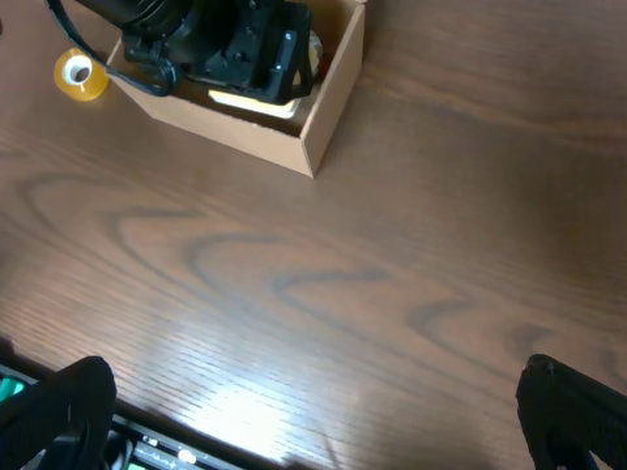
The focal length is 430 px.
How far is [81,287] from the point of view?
0.437 meters

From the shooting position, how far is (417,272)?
16.19 inches

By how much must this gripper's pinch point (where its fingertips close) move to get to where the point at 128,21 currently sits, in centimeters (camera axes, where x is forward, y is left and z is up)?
(11.9, 9.3, 14.4)

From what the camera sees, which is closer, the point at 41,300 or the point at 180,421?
the point at 180,421

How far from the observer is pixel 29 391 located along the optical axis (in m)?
0.076

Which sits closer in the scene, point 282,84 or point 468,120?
point 282,84

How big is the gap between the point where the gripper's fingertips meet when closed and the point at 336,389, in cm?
32.5

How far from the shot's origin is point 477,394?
388 millimetres

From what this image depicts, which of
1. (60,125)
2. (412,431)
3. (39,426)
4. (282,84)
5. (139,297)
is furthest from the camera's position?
(60,125)

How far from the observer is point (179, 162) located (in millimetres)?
451

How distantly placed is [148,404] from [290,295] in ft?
0.576

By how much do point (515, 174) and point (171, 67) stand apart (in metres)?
0.331

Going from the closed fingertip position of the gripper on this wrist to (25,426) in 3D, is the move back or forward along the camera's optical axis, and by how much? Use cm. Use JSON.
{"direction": "back", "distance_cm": 2.3}

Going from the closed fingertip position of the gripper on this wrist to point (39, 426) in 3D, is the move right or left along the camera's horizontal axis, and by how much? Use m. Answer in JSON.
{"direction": "left", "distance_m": 0.048}

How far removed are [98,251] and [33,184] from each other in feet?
0.368

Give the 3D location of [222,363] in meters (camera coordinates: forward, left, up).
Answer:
(0.413, 0.088, -0.125)

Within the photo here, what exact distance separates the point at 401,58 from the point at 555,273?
0.266m

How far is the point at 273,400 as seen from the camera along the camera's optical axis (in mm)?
403

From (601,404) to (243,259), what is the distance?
1.235 feet

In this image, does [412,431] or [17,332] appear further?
[17,332]

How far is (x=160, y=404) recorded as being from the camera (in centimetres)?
41.2

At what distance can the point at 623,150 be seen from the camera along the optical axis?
16.25 inches

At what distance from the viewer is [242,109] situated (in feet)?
1.451

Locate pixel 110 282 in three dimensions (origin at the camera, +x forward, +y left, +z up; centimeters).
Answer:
(43.6, 21.0, -4.9)

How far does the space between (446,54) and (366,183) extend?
164 millimetres

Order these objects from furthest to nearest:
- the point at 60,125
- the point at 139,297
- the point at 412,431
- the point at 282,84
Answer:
the point at 60,125
the point at 139,297
the point at 412,431
the point at 282,84

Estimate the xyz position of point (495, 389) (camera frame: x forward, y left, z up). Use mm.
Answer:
(388, -167, -142)
